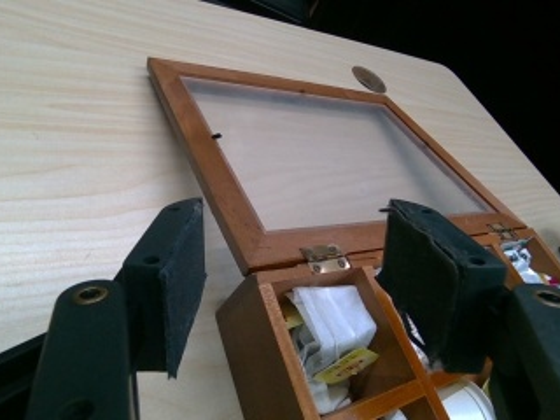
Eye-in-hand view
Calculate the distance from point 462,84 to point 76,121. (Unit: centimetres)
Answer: 59.0 centimetres
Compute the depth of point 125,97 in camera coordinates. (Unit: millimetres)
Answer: 261 millimetres
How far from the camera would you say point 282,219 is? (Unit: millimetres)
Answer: 261 millimetres
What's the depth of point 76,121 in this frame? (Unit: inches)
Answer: 9.0 inches
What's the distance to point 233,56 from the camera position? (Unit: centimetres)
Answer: 35.6 centimetres
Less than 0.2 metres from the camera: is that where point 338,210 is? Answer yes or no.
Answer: no
